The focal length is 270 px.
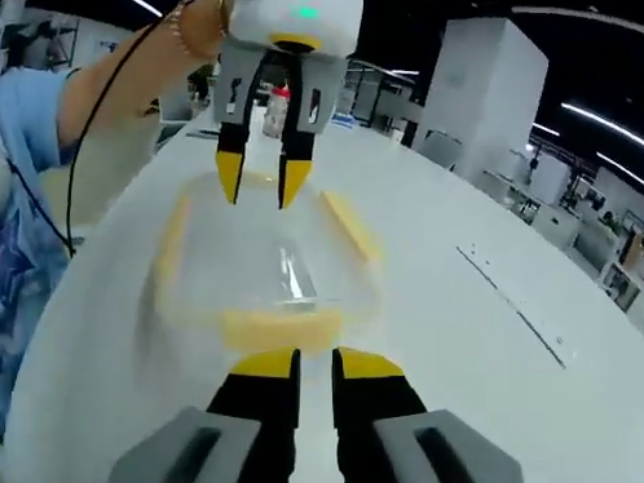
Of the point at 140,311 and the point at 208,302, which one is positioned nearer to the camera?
the point at 140,311

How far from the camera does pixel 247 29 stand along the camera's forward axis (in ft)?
0.352

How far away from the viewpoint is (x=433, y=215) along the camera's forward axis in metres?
0.578

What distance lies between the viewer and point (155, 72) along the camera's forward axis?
0.201 metres

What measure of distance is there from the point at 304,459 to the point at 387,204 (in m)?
0.494

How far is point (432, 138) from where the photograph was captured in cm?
186.4

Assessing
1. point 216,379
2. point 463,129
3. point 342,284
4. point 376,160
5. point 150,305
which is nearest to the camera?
point 216,379

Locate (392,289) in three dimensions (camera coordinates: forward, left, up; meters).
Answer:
(0.306, -0.082, -0.056)

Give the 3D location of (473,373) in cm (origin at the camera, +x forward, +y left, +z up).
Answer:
(21.5, -14.9, -13.1)

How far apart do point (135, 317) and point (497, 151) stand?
136.84 inches

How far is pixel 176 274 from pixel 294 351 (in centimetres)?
19.0

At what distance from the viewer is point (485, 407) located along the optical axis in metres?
0.180

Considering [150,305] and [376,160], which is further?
[376,160]

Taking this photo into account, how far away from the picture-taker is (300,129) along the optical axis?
189 mm

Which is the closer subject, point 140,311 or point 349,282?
point 140,311

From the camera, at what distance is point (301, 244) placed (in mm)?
342

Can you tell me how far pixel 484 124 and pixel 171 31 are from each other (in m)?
3.114

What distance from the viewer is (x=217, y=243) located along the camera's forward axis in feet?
0.977

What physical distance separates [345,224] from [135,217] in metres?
0.270

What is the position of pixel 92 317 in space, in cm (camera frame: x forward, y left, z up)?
(16.1, 19.0, -6.6)

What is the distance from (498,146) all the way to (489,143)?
18.3cm

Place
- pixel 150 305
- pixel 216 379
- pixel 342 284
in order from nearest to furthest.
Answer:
pixel 216 379 < pixel 150 305 < pixel 342 284

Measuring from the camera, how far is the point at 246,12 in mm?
98
